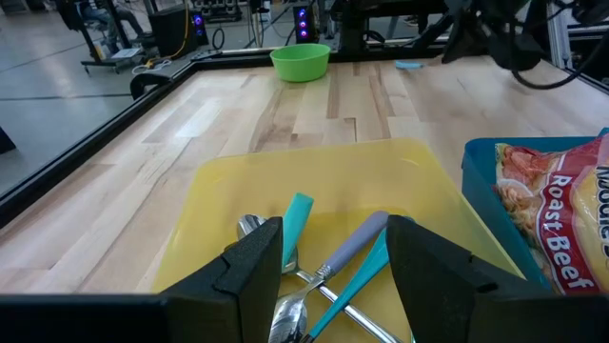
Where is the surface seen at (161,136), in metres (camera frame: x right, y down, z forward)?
(-0.219, -0.057, 0.460)

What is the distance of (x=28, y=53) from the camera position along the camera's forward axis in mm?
4676

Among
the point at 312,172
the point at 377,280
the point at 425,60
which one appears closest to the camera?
the point at 377,280

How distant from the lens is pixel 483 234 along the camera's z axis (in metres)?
0.175

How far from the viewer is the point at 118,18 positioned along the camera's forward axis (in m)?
4.022

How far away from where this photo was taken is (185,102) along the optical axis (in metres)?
0.570

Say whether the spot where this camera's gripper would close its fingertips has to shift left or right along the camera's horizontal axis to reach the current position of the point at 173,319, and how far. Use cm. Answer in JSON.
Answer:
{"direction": "left", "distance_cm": 2.7}

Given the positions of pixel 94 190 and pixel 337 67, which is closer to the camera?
pixel 94 190

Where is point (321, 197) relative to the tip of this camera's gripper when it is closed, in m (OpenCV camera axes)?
(0.002, 0.001, 0.162)

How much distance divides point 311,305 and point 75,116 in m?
3.596

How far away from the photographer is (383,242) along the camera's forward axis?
235 millimetres

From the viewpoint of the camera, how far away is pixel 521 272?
16.6cm

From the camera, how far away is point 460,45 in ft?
1.506

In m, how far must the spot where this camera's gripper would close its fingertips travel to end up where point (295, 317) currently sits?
0.113

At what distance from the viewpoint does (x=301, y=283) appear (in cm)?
22.8

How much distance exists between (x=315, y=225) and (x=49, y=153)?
2.945m

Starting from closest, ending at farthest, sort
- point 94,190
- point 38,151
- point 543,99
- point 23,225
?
point 23,225 → point 94,190 → point 543,99 → point 38,151

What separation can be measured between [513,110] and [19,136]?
3.616 meters

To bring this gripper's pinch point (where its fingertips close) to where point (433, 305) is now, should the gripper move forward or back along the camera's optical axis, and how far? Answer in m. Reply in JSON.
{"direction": "back", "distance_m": 0.035}

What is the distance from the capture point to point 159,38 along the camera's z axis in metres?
3.920

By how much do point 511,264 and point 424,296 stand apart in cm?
10.6

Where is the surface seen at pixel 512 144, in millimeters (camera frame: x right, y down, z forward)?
(158, -23, 236)

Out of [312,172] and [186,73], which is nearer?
[312,172]

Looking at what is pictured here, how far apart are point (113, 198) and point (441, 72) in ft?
1.863

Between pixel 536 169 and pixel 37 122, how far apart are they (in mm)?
3874

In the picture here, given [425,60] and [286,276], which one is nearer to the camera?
[286,276]

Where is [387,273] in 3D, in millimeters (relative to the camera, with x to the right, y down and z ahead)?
(60, 74, 231)
